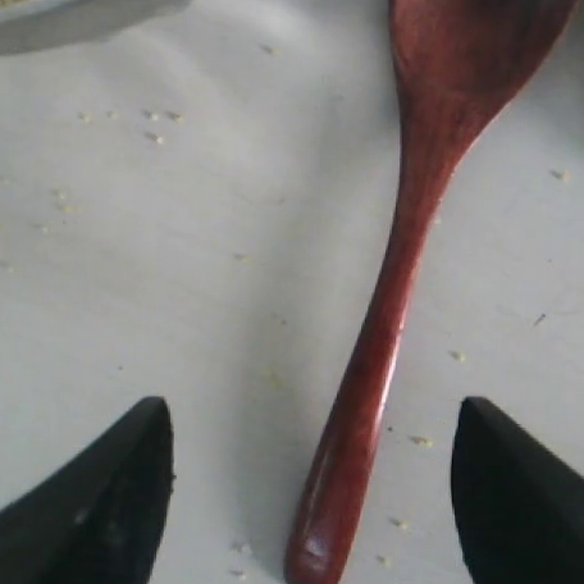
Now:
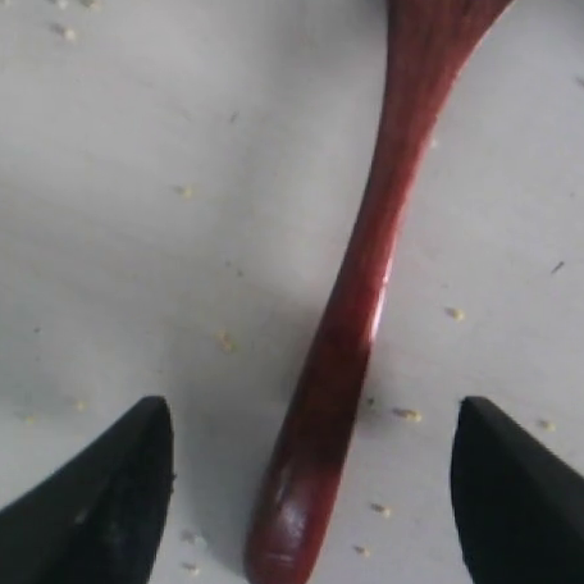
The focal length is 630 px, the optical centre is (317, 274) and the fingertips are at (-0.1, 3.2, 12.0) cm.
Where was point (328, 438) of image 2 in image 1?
[355, 456]
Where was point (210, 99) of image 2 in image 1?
[264, 187]
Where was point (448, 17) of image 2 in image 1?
[447, 127]
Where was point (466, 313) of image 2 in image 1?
[467, 355]
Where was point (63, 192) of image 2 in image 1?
[148, 259]
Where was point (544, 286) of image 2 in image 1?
[530, 333]
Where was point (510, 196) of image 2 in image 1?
[500, 262]
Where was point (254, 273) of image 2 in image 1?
[295, 322]
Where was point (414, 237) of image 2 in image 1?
[424, 293]
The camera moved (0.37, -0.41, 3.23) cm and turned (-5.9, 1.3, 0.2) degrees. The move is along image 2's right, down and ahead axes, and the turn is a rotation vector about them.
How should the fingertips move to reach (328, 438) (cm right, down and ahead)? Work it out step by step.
Same point in image 1: (355, 456)
Lens distortion: small
With the camera's turn undone = (355, 456) rotated by (5.9, -1.3, -0.2) degrees = (340, 387)
Disparity in y = 387 - 438 = -51 px
Pixels from centre = 387 - 274 = 113 px
Depth = (focal length × move down - pixels from centre × move ahead) / disparity = (630 × (-0.41) - 113 × 3.23) / (-51) = (-258.3 - 364.99) / (-51) = -623.29 / (-51) = 12.2 cm
Right of the camera = (x - centre x) × depth / focal length = (328 - 317) × 12.2 / 630 = 0.2 cm
Down from the camera = (y - centre y) × depth / focal length = (438 - 274) × 12.2 / 630 = 3.2 cm
Offset = (right, down, depth) - fingertips = (0.2, 3.2, 12.2) - (-0.1, 3.2, 12.0) = (0.3, 0.0, 0.2) cm
Between the fingers? yes
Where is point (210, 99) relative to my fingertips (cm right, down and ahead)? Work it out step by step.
Same point in image 1: (264, 187)
Lens distortion: small
With the camera's turn undone = (264, 187) rotated by (5.9, -1.3, -0.2) degrees = (248, 120)
Disparity in x = 248 - 210 = 38 px
Pixels from centre = 248 - 317 = -69 px
Depth = (focal length × move right - pixels from centre × move ahead) / disparity = (630 × 0.37 - (-69) × 3.23) / 38 = (233.1 - (-222.87)) / 38 = 455.97 / 38 = 12.0 cm
Right of the camera = (x - centre x) × depth / focal length = (210 - 317) × 12.0 / 630 = -2.0 cm
Down from the camera = (y - centre y) × depth / focal length = (99 - 274) × 12.0 / 630 = -3.3 cm
Offset = (right, down, depth) - fingertips = (-2.0, -3.3, 12.0) - (-0.1, 3.2, 12.0) = (-1.9, -6.5, 0.0) cm
Between the fingers? no
